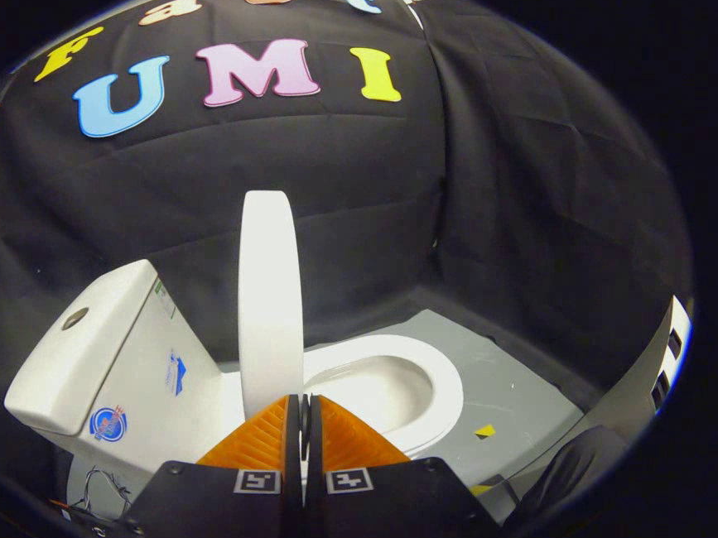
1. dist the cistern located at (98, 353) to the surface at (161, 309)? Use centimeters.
roughly 19.0 centimeters
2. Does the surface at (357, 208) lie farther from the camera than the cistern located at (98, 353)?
yep
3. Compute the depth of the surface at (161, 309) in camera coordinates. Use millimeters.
roughly 325 millimeters
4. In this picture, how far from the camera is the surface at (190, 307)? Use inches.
roughly 30.2 inches
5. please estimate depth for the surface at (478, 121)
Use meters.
roughly 0.833 meters
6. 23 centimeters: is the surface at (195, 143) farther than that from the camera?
yep
